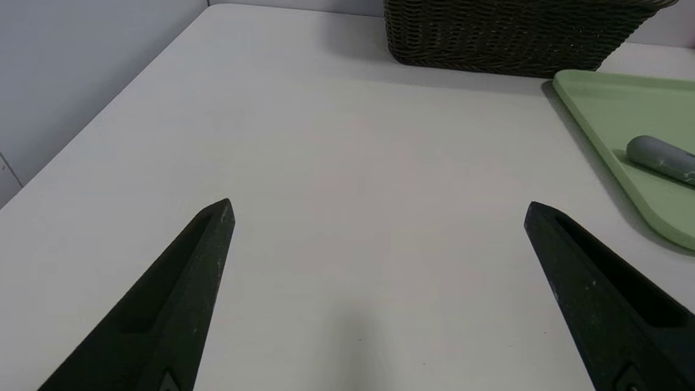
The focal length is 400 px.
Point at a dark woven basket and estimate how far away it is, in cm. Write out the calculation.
Location: (510, 37)
Edge pixels: (387, 39), (626, 39)
Apparent size = 626 - 387 = 239 px
True size ≈ 24.2 cm
Distance = focal length × true size / apparent size = 400 × 24.2 / 239 = 40.5 cm
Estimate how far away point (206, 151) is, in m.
0.30
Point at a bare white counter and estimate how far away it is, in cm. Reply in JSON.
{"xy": [339, 184], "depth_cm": 28.2}
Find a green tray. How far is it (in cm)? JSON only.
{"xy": [664, 116], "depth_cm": 39.0}
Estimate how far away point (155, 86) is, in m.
0.37
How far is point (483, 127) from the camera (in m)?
0.36
